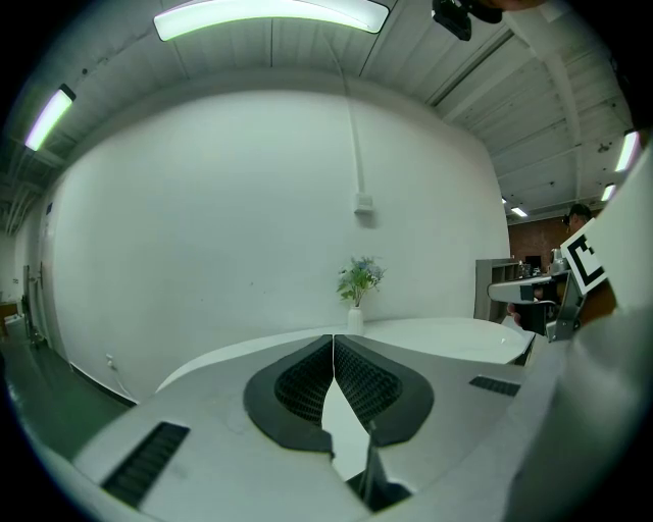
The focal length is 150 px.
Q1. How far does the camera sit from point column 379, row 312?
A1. Roughly 70.9 cm

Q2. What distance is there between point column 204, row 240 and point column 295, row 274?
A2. Roughly 42.7 cm

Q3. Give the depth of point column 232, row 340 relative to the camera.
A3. Roughly 55.9 cm

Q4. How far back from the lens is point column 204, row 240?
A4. Roughly 55.4 cm

